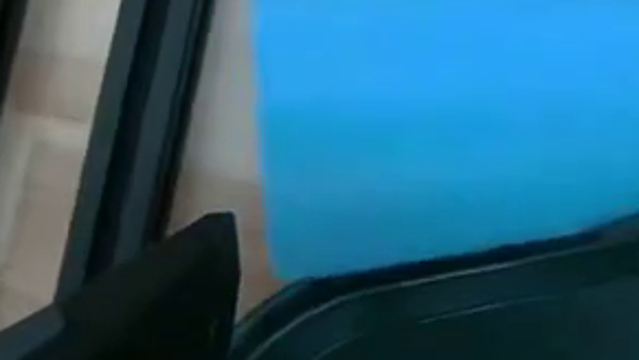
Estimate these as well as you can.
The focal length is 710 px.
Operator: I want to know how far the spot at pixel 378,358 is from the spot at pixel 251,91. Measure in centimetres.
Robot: roughly 8.6 cm
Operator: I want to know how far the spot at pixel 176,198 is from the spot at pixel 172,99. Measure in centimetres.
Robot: roughly 3.0 cm
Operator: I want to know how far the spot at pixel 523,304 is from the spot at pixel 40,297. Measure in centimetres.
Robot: roughly 13.9 cm
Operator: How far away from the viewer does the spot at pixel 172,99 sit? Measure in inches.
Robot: 7.9 in or so.
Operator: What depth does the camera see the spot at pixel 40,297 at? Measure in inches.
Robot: Close to 8.4 in.
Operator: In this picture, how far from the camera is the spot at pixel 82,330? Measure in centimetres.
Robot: 7.1 cm or so.
